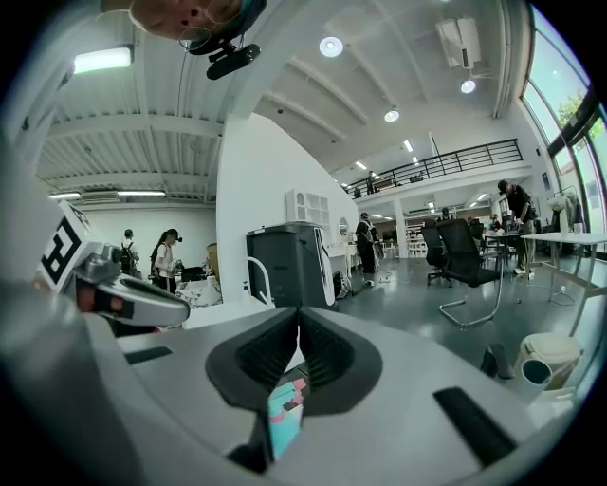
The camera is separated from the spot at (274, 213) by 231.7 cm.
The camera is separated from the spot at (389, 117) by 330.1 cm.
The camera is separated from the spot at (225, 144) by 113.5 cm.
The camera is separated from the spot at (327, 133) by 534.8 cm.
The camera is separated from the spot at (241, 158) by 126.8 cm.
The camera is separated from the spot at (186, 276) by 172.5 cm.
